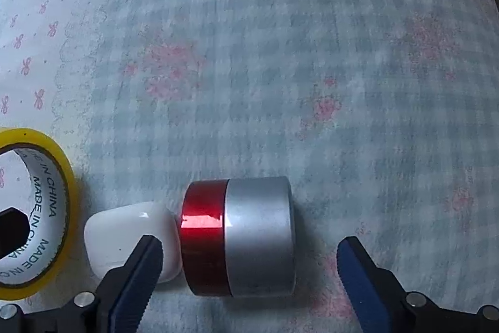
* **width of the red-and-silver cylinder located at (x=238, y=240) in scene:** 4.2 centimetres
